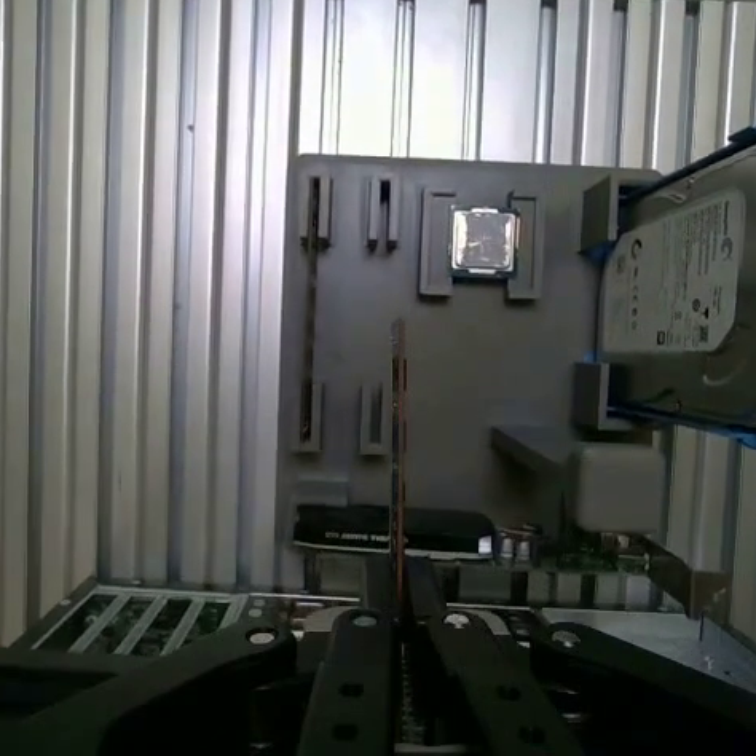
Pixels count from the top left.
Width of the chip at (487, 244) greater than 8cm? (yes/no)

no

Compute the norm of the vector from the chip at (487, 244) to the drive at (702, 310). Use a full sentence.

The actual distance between the chip at (487, 244) and the drive at (702, 310) is close to 11.6cm.

